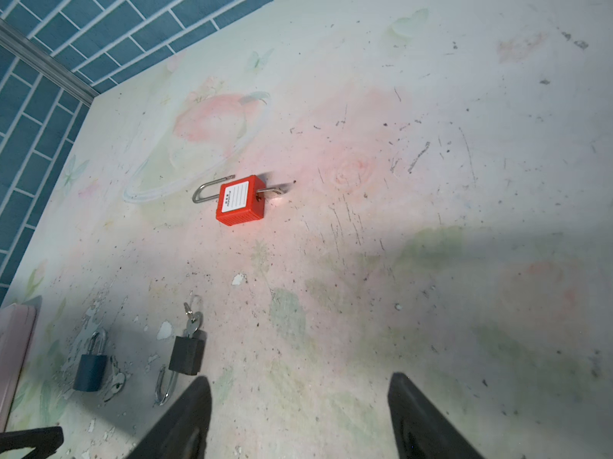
1. Of the surface at <83, 334> and the surface at <595, 441>, which lies nearer to the camera?
The surface at <595, 441>.
2. Between the surface at <323, 35> and the surface at <571, 127>, which is nearer the lens?
The surface at <571, 127>.
3. What's the distance between the surface at <364, 140> and the surface at <425, 150>? A rough figure will do. Say it as you would aloud.
Five centimetres.
4. What distance is there between the surface at <571, 127> and the surface at <323, 35>? A rough figure will do. Say it as you would aloud.
Twenty-six centimetres.
5. What depth does the camera see the surface at <434, 269> at? A rough figure will do. Say it as you would aloud.
Eighteen centimetres.
6. Report the depth value at the surface at <425, 150>. A rough figure will do. Say it as you would aloud.
Twenty-one centimetres.
7. How far back from the lens is the surface at <364, 140>? A rough figure will do. Say it as you would aloud.
Twenty-four centimetres.
